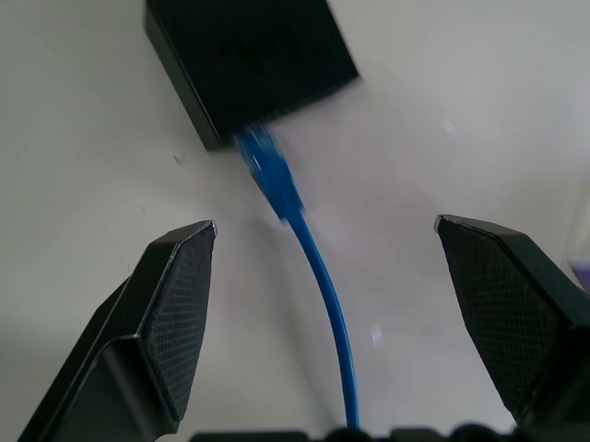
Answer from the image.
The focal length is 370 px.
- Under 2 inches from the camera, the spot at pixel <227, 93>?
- No
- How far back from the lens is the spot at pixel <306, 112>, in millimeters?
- Estimated at 148 millimeters.
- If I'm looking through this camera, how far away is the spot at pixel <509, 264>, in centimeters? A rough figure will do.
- I'd say 7 centimeters.
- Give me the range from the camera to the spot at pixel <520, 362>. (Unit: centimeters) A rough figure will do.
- It's 7 centimeters away.
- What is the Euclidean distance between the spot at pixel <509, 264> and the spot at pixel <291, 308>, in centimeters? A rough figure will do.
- 8 centimeters or so.
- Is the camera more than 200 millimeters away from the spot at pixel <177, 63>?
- No
